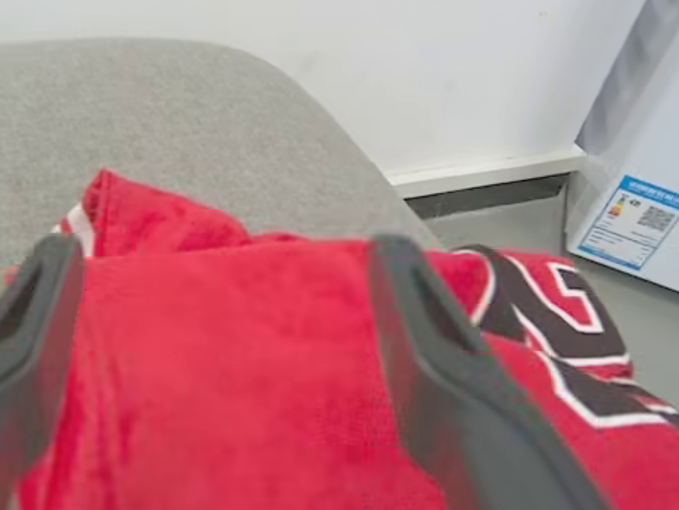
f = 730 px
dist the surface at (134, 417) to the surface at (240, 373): 3.1 cm
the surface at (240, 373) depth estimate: 19.6 cm
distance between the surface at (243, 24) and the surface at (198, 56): 20.2 cm
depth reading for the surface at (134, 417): 18.1 cm
